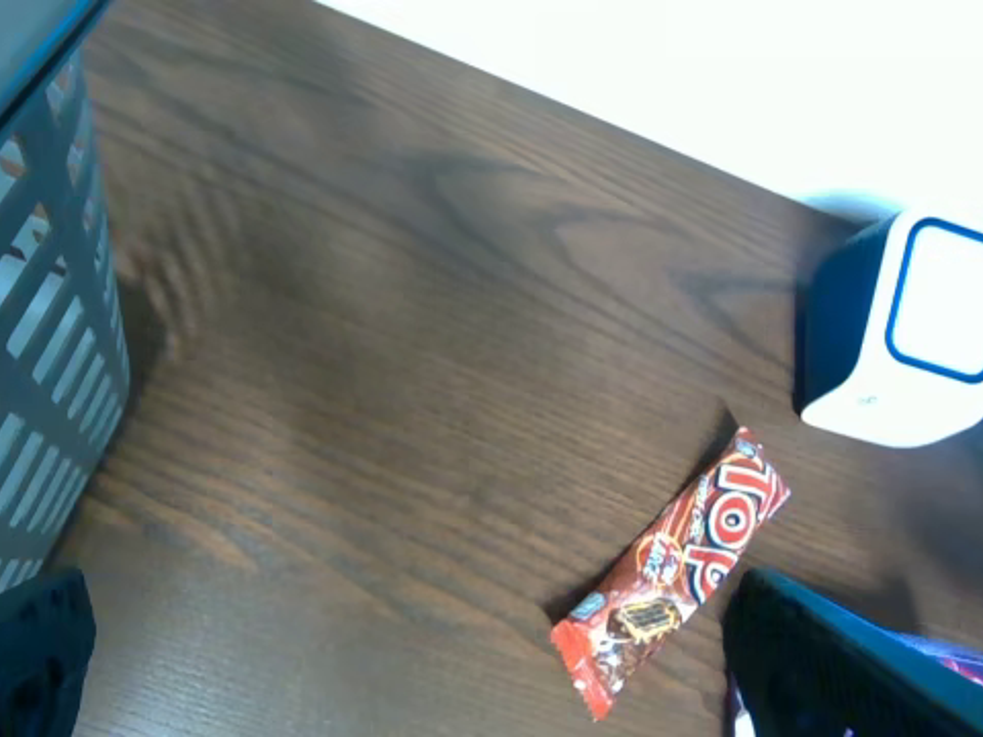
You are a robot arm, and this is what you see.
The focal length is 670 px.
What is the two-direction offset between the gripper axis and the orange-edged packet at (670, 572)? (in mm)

The gripper should go 138 mm to the right and 175 mm down.

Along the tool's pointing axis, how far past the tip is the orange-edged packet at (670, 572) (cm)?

19.4 cm.

